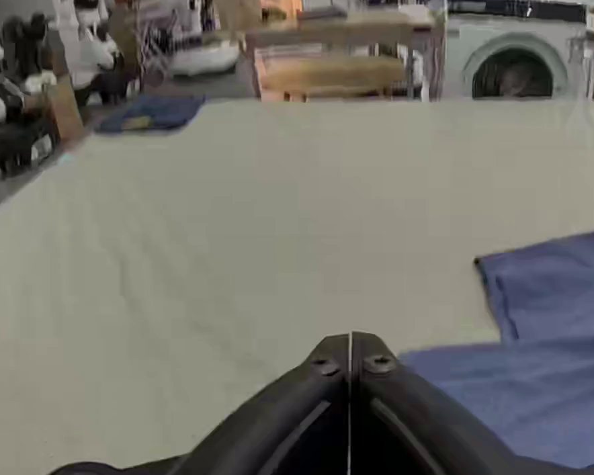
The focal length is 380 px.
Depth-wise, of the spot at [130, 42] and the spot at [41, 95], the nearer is the spot at [41, 95].
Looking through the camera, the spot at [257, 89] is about 5.9 ft away.
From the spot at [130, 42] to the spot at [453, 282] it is 15.3 ft.
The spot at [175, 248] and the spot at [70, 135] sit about 9.3 ft from each other.
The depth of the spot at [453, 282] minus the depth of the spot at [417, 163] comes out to -0.8 ft.
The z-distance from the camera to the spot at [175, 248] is 1.8 ft.
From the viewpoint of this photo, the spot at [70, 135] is 8.8 ft away.
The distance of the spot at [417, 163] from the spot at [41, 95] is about 9.5 ft.
